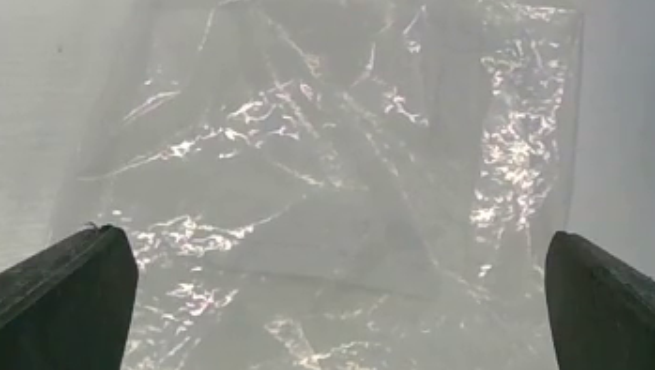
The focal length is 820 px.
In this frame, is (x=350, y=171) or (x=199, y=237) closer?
(x=199, y=237)

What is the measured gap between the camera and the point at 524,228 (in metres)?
0.433

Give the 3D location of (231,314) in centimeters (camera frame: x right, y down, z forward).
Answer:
(-4.2, 5.7, 36.5)

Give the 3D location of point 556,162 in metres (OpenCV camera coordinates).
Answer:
(0.129, -0.013, 0.451)

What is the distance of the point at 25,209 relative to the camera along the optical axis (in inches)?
13.55

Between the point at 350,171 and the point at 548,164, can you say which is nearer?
the point at 350,171

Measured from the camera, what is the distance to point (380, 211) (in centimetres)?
40.5

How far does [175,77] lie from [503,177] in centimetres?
18.0

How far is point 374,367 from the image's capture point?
1.259 feet

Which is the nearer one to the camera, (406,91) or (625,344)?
(625,344)

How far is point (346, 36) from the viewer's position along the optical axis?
42.2cm

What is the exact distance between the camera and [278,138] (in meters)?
0.394

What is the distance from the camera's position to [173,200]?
0.368 meters

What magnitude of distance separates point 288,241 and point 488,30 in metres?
0.174

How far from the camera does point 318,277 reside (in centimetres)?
38.4

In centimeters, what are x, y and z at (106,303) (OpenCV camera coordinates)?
(-3.8, 2.0, 14.2)

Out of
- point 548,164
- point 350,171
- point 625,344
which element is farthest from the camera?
point 548,164

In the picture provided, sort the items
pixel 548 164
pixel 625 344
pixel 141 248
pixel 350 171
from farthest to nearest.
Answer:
pixel 548 164 → pixel 350 171 → pixel 141 248 → pixel 625 344

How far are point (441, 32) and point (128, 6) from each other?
16.8 centimetres

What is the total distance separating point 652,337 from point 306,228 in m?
0.297

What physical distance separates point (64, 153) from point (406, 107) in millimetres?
171

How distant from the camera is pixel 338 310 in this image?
0.384m

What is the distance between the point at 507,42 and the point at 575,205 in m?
0.100
